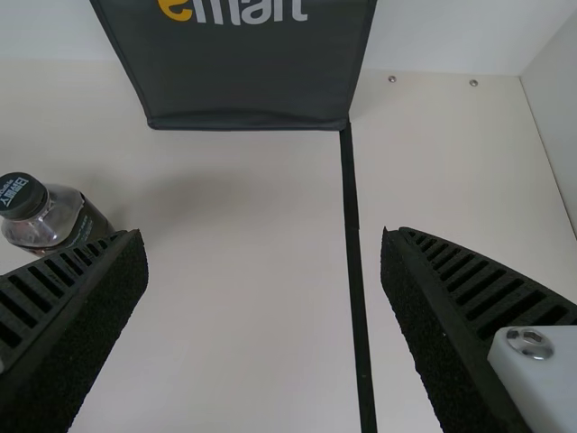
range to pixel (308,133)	53.3 cm
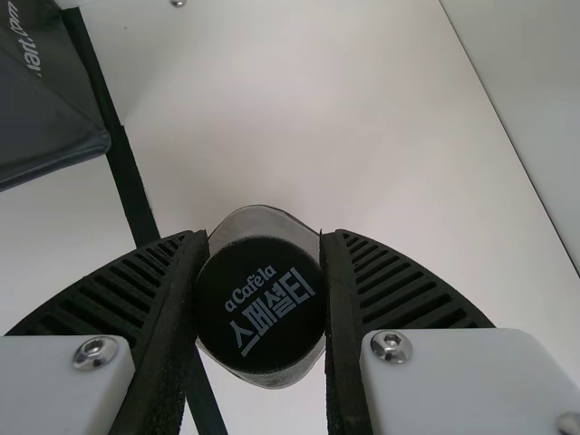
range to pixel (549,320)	28.1 cm
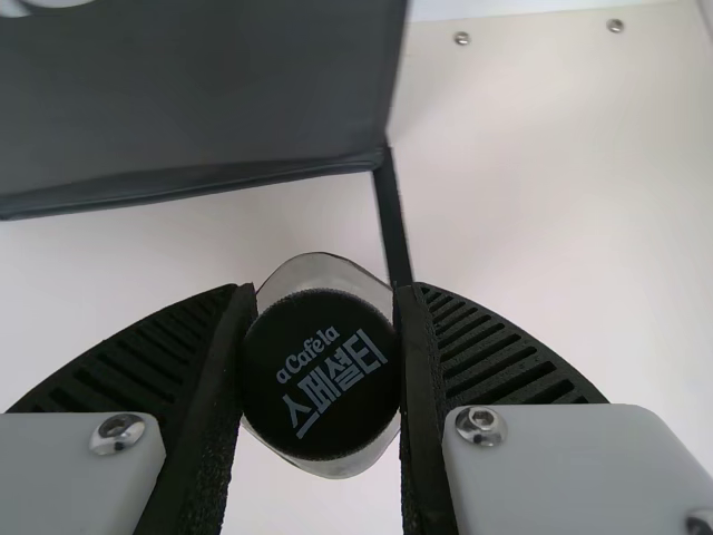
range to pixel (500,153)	34.8 cm
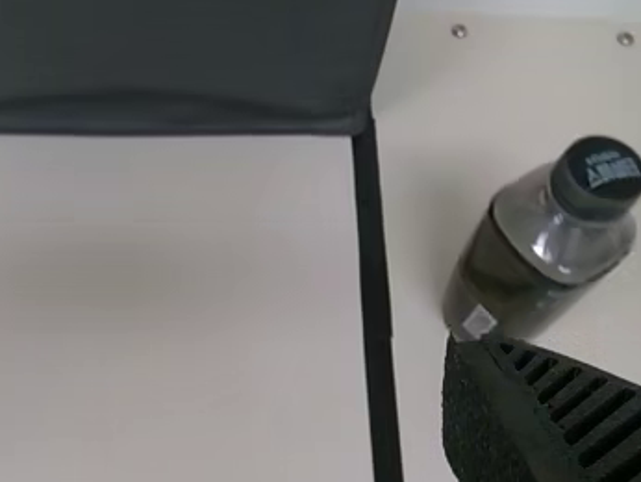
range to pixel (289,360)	45.7 cm
